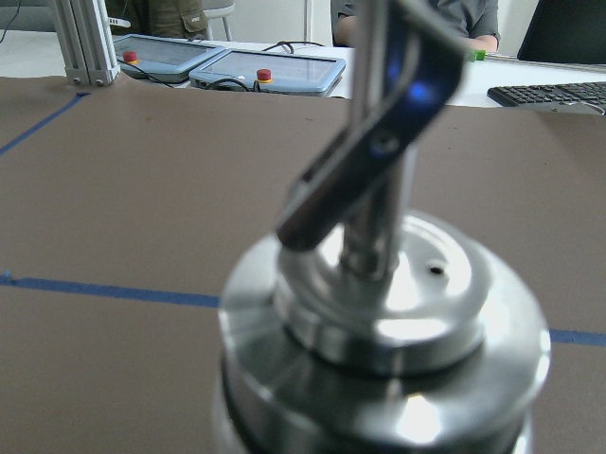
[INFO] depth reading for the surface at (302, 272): 4.4 in
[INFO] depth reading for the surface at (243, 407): 4.2 in
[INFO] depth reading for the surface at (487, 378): 4.0 in
